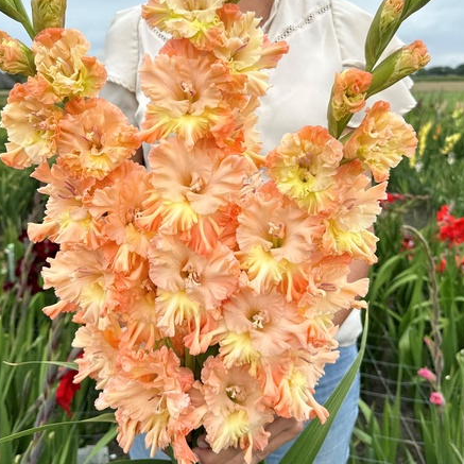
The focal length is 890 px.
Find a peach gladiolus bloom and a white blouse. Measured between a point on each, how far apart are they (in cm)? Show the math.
Peach gladiolus bloom: pixel (152, 399), depth ≈ 96.2 cm
White blouse: pixel (292, 76), depth ≈ 145.2 cm
Difference in the image plane ≈ 45.6 cm
Depth difference = 145.2 - 96.2 = 49.0 cm
Distance = √(difference in the image plane² + depth difference²) = √(45.6² + 49.0²) = 66.9 cm
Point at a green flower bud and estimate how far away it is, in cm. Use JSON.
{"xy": [382, 28], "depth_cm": 91.3}
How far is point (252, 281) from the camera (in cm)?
89.9
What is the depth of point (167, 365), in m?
0.944
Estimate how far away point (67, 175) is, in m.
0.939
